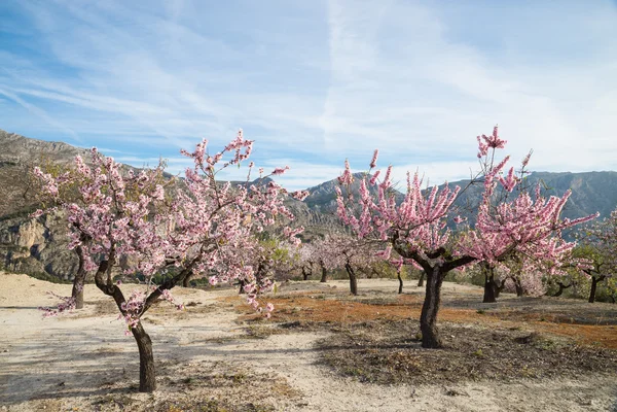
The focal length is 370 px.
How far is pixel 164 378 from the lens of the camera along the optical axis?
37.2 feet

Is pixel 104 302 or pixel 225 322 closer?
pixel 225 322

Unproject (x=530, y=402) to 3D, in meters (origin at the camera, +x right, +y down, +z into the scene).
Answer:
(5.71, 5.05, 9.45)

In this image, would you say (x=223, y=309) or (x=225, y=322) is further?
(x=223, y=309)

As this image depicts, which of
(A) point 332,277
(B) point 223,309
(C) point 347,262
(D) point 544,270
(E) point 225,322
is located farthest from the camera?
(A) point 332,277

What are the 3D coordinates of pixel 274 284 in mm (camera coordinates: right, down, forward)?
(-880, 2009, 9375)

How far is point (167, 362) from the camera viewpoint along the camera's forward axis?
1316cm

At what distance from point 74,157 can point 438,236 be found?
14.3 m

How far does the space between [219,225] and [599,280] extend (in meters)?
37.6

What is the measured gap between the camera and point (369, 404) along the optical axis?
31.0 ft

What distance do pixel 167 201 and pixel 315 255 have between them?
47313 millimetres

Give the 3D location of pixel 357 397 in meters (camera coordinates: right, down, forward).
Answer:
(1.32, 5.14, 9.90)

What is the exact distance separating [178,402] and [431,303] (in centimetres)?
921

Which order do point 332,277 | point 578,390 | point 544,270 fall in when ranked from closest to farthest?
1. point 578,390
2. point 544,270
3. point 332,277

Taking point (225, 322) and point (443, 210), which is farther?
point (225, 322)

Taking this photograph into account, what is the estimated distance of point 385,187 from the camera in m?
12.8

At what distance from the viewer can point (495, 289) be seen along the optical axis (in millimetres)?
33625

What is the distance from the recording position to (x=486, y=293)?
102ft

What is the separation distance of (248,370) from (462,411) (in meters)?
6.51

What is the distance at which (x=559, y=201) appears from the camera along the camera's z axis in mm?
11938

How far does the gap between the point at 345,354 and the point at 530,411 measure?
6013 millimetres

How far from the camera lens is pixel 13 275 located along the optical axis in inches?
1403

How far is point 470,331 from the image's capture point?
1675 centimetres
